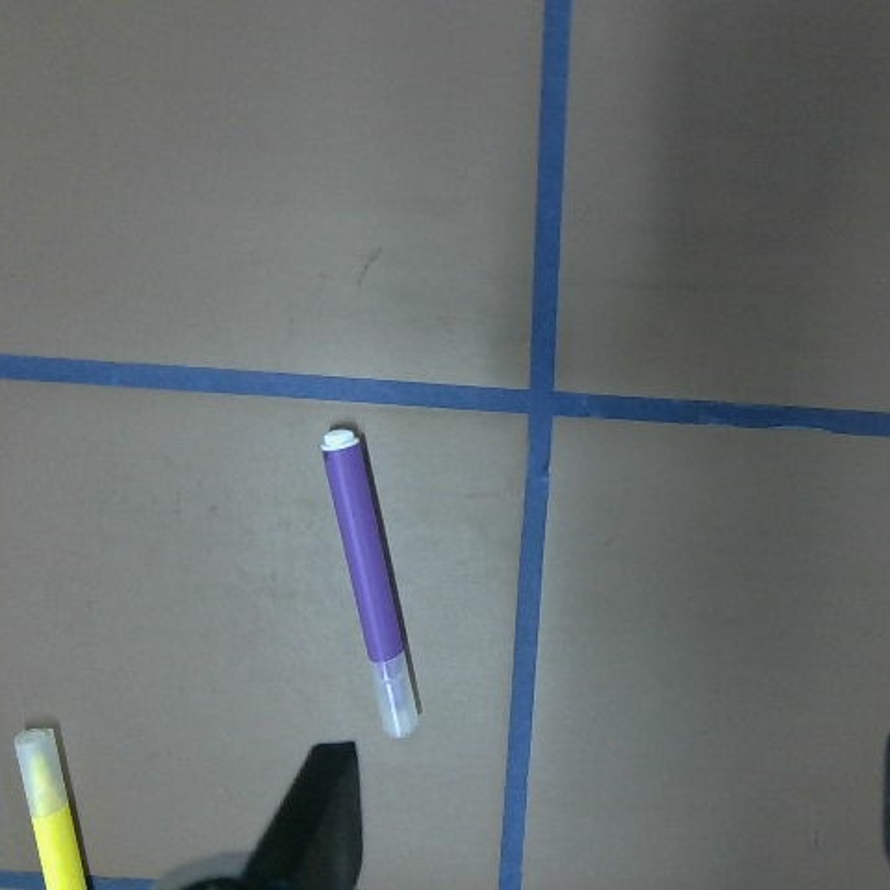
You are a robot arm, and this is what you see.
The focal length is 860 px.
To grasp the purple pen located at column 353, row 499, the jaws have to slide left.
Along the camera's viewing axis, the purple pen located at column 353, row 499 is 0.34 m out.
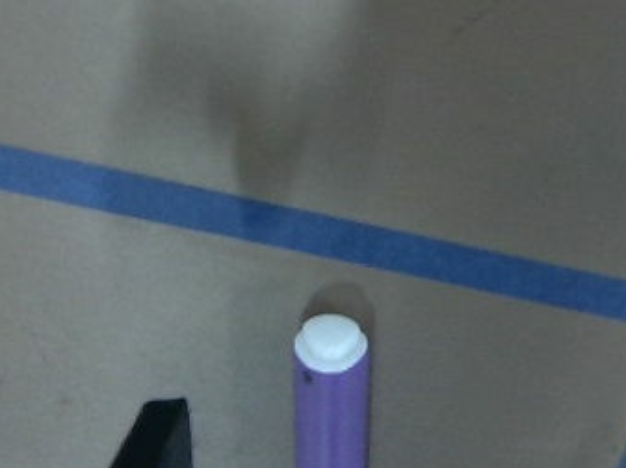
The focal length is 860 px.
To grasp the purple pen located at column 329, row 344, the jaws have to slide left.
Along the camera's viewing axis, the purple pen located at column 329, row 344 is 0.18 m out.
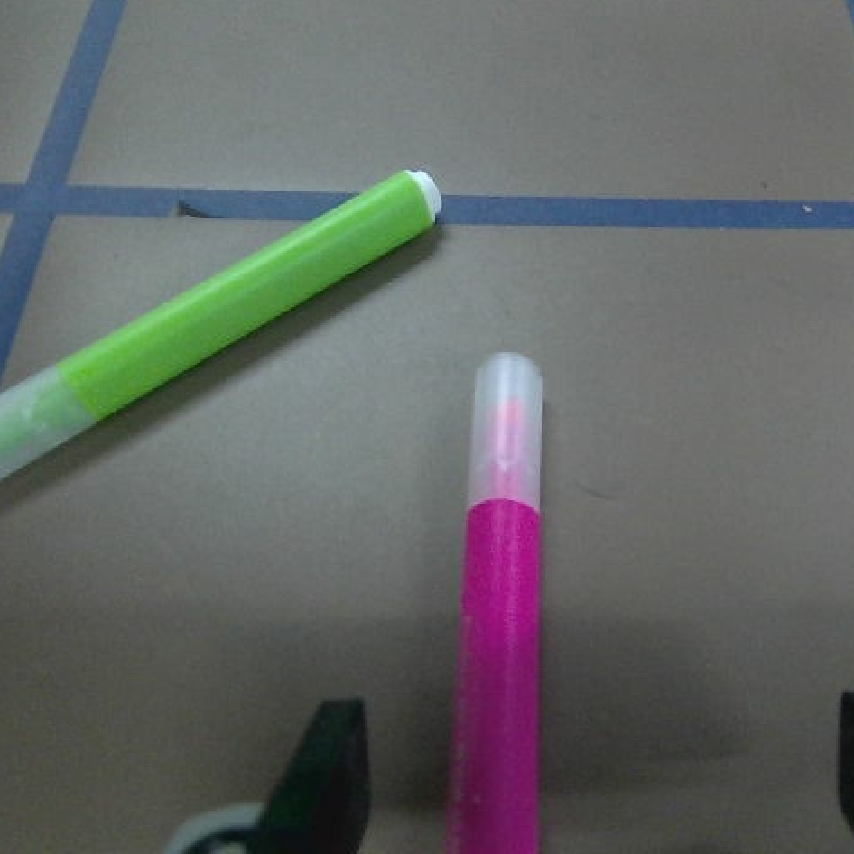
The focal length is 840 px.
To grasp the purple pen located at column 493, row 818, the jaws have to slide left.
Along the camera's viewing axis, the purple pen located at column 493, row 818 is 0.14 m out.
